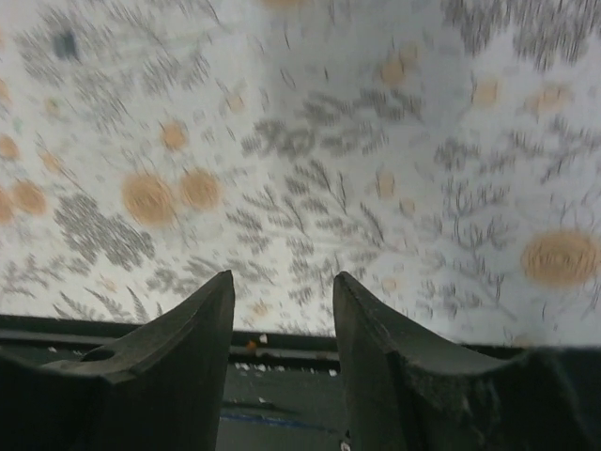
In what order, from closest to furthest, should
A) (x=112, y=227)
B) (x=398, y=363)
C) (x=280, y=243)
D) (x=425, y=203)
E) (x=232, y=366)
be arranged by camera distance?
1. (x=398, y=363)
2. (x=425, y=203)
3. (x=280, y=243)
4. (x=112, y=227)
5. (x=232, y=366)

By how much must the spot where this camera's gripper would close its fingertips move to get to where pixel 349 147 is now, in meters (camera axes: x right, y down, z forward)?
(0.035, -0.065, 0.085)

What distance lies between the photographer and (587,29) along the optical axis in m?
0.188

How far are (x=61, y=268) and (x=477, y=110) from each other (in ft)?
1.070

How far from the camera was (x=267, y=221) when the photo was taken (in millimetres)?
266

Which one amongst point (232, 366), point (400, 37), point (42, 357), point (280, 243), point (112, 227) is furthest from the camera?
point (42, 357)

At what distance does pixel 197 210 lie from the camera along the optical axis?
274 mm

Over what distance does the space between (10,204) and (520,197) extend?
36.1 centimetres

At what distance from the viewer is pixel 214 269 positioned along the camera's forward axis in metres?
0.292

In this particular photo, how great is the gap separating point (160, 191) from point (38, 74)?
0.108 m

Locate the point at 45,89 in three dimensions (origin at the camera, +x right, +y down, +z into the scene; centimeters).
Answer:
(-16.9, -9.0, 26.1)

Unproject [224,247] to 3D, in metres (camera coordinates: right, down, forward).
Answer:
(-0.053, 0.015, 0.282)

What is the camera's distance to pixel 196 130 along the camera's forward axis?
250 millimetres

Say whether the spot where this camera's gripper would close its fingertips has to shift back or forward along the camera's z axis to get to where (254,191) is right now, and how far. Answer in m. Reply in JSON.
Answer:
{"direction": "forward", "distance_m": 0.110}

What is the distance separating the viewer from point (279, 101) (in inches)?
9.12

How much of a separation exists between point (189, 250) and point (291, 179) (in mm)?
96

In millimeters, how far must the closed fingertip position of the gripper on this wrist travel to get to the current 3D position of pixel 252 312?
162

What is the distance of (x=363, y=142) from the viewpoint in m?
0.231

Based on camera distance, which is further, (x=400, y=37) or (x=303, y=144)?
(x=303, y=144)

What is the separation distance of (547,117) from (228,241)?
19.9 centimetres

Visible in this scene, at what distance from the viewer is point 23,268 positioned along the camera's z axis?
339 mm

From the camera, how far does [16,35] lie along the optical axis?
0.250 m

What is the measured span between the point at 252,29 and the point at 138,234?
0.165 meters

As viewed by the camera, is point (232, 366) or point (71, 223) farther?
point (232, 366)

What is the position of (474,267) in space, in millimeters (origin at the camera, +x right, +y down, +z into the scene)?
(105, 25, 248)

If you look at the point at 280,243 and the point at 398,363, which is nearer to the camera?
the point at 398,363

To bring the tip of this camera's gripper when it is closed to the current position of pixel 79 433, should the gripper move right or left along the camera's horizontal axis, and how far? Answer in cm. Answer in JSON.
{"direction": "left", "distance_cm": 1.9}
